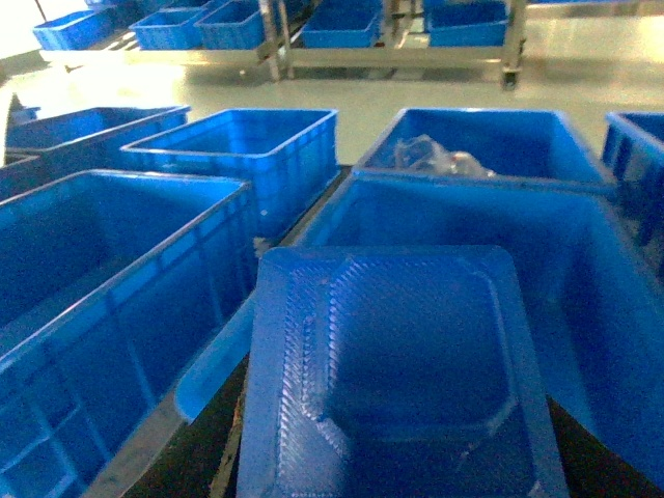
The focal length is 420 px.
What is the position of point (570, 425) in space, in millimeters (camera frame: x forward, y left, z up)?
(66, -37, -27)

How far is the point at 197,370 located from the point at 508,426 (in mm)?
253

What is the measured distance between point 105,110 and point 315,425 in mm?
1511

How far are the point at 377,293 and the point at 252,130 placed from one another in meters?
1.147

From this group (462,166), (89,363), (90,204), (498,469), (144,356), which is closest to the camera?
(498,469)

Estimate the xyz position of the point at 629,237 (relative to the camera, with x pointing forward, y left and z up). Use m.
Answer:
(0.418, -0.290, 0.019)

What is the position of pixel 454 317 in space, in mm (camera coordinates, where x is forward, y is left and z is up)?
(66, -18, -10)

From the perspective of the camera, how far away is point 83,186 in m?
0.682

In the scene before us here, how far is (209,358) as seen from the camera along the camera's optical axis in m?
0.287

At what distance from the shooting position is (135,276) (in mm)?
407

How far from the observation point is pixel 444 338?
0.065m

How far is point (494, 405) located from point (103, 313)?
392 millimetres

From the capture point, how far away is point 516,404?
6.2 cm

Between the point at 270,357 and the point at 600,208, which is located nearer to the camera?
the point at 270,357

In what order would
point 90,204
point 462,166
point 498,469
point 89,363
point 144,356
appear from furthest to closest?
1. point 462,166
2. point 90,204
3. point 144,356
4. point 89,363
5. point 498,469

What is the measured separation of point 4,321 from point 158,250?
1.114 ft

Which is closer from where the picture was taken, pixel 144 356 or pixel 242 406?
pixel 242 406

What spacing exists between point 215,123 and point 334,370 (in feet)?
3.641

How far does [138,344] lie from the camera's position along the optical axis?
41.8 centimetres

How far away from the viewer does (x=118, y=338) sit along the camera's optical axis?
1.288ft

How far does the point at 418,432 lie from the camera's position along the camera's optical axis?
0.201ft

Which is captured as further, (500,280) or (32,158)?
(32,158)

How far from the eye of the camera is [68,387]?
13.49 inches
